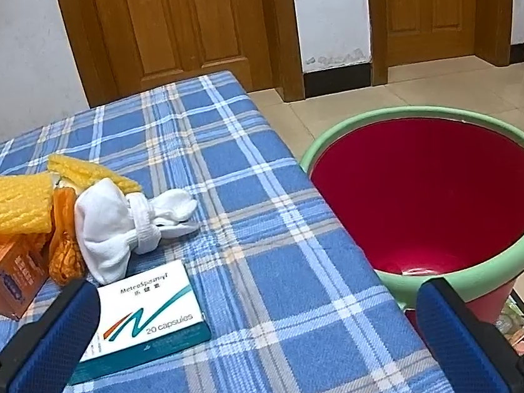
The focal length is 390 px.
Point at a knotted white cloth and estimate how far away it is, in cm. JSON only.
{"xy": [114, 224], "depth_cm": 22.7}
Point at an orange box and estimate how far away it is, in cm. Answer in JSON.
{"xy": [6, 272], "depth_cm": 20.6}
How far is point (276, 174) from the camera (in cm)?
30.8
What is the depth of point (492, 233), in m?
0.393
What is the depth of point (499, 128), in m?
0.337
